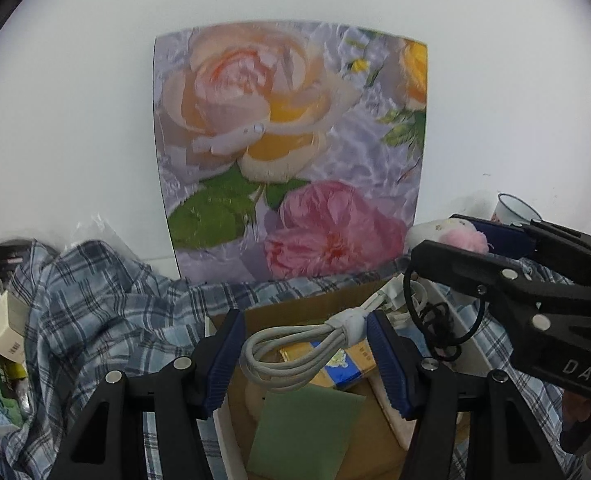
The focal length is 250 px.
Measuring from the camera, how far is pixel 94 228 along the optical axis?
0.860 feet

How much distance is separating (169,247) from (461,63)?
0.491 metres

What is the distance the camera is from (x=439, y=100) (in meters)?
0.268

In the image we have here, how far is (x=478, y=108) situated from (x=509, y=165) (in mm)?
183

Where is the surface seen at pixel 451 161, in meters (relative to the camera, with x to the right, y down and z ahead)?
(0.251, -0.130, 0.335)

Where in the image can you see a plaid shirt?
[102,299]

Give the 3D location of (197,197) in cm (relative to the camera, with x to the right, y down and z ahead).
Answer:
(-10.2, -4.5, 24.4)

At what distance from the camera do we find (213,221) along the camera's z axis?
25.8cm

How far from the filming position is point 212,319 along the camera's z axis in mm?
210

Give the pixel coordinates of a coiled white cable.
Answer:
[302, 350]

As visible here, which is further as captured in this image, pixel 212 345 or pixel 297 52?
pixel 297 52

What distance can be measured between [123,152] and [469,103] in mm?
478

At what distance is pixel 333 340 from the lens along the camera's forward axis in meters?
0.108

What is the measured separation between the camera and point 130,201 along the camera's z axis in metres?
0.263

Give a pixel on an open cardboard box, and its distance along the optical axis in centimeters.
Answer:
(302, 304), 23.1 centimeters

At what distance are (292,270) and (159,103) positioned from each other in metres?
0.238

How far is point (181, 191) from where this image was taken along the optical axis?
0.238 metres

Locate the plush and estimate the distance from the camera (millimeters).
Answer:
(450, 232), 100 millimeters

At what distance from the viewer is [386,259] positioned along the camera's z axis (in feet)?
1.011

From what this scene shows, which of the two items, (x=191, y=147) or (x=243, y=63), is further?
(x=191, y=147)

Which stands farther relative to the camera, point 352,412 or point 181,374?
point 352,412
